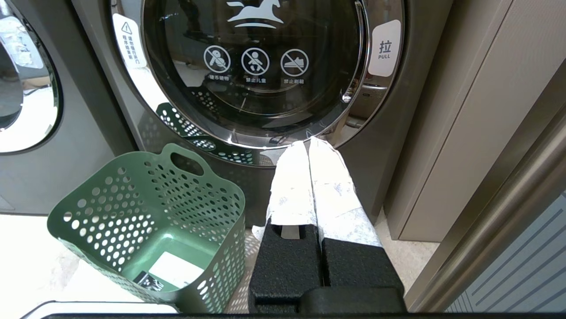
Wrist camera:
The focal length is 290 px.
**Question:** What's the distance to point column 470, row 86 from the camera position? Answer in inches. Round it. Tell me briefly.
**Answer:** About 21 inches.

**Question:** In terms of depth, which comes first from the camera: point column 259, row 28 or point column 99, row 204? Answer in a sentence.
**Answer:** Point column 259, row 28 is nearer.

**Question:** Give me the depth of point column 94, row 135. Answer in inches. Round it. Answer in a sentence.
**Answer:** I'd say 29 inches.

